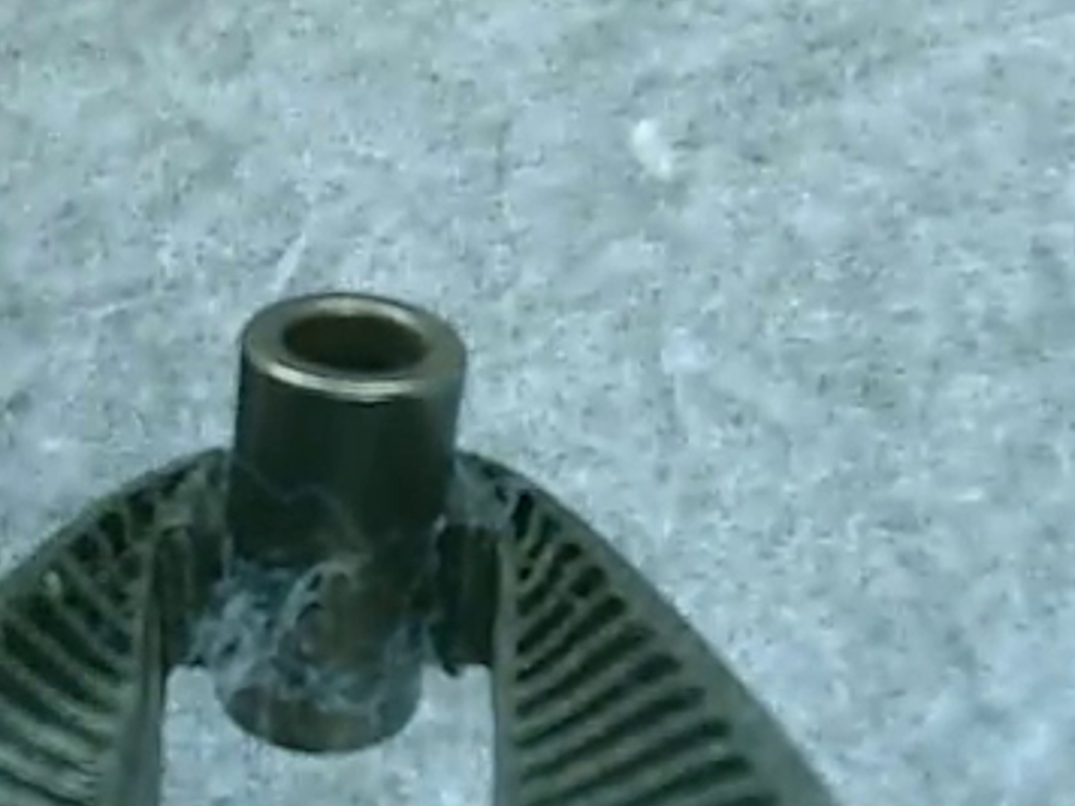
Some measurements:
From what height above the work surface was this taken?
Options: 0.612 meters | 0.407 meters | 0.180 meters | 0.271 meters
0.180 meters
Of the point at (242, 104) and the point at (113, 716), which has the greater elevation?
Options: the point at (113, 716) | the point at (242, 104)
the point at (113, 716)
